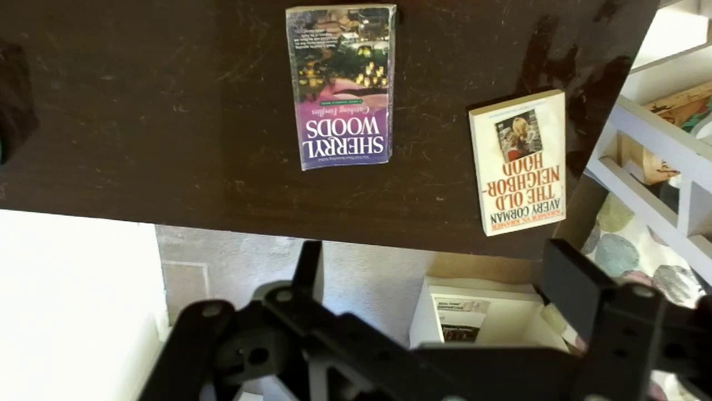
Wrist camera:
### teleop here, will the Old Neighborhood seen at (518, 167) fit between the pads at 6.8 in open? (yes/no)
Yes

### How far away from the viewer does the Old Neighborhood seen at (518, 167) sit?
It's about 51.4 cm away.

